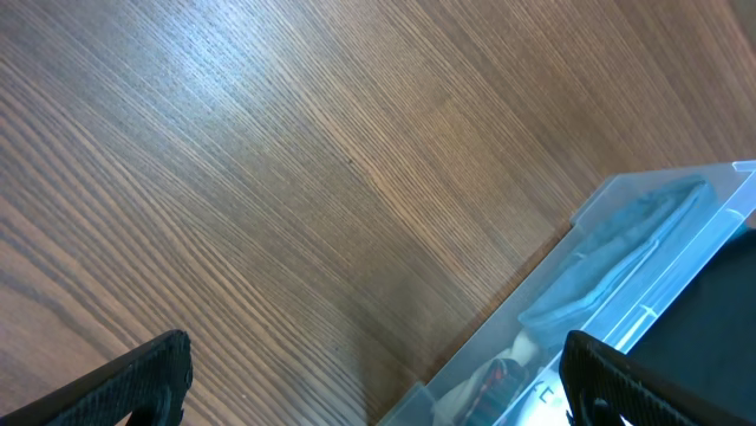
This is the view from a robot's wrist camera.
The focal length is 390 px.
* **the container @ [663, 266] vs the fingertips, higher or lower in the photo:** higher
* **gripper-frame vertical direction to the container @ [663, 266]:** down
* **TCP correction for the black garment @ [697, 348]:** 0.218 m to the right and 0.125 m down
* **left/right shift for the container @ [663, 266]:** 0.170 m to the right
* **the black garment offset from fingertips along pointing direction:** 0.123 m
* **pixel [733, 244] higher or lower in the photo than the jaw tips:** higher
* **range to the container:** 0.227 m
